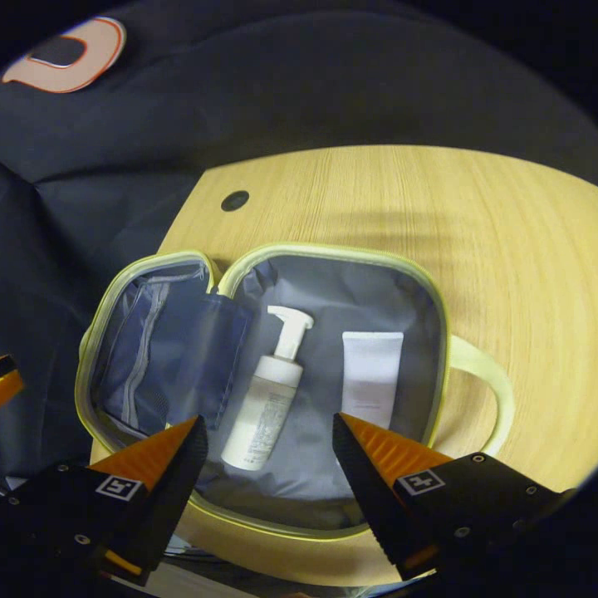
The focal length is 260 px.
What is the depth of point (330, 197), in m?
0.371
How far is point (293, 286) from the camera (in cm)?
27.2
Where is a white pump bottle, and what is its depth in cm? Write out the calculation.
Position in the image: (276, 379)
Endpoints: (250, 383), (293, 397)
Apparent span = sqrt((293 - 250)^2 + (397 - 383)^2) = 45 px
Actual span: about 4.0 cm
Distance from the camera = focal length * actual span / apparent span = 260 * 4.0 / 45 = 23.1 cm
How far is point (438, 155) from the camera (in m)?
0.306
